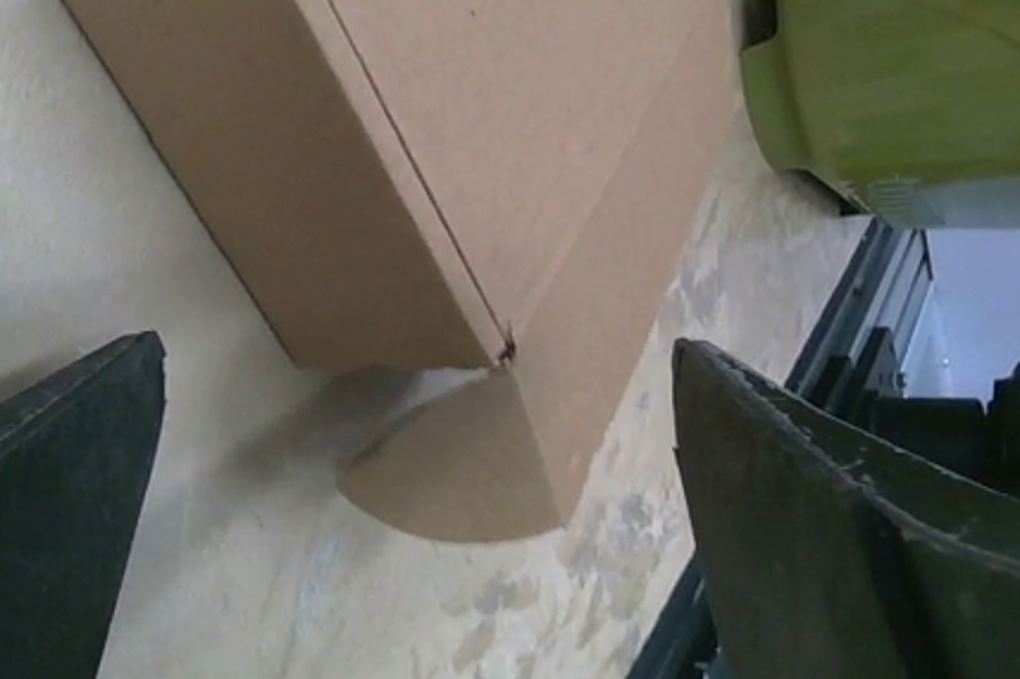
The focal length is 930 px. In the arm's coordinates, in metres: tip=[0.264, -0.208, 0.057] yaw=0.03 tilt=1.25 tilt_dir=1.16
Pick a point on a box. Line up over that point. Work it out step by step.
Box: pixel (427, 67)
Spot straight below the gripper: (206, 363)
Gap right in the image ≈ 0.002 m
Gap up in the image ≈ 0.049 m
Image right, in the arm's axes = (cos(yaw), sin(yaw)) = (cos(0.03), sin(0.03)) = (1.000, 0.030)
Image up, in the arm's axes = (-sin(yaw), cos(yaw)) = (-0.030, 1.000)
Move = gap right · image right + gap up · image up = 0.002 · (1.000, 0.030) + 0.049 · (-0.030, 1.000) = (0.001, 0.049) m
New position = tip + move = (0.264, -0.208) + (0.001, 0.049) = (0.265, -0.159) m
Distance to move = √(0.001² + 0.049²) = 0.049 m
Lined up before moving (within 0.02 m)? 0.049 ≥ 0.02, so no
